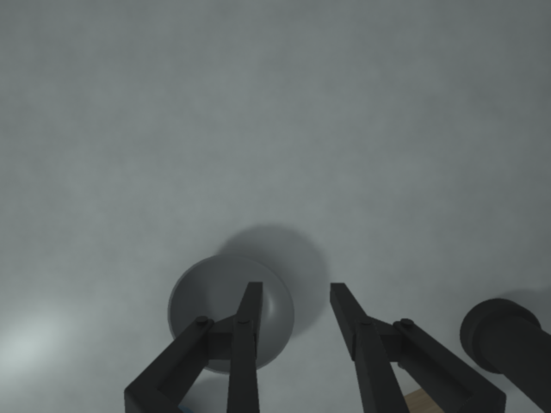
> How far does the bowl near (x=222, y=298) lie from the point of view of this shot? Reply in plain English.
I'd estimate 15.1 inches.
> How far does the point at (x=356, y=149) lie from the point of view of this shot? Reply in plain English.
I'd estimate 14.4 inches.
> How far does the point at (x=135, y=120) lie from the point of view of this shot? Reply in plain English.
I'd estimate 14.2 inches.
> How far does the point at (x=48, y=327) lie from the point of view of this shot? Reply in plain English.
I'd estimate 15.4 inches.
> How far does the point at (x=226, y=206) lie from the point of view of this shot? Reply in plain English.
I'd estimate 14.7 inches.
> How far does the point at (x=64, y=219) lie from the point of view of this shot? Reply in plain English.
I'd estimate 14.8 inches.
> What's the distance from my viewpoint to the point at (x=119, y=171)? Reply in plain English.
Roughly 14.5 inches.
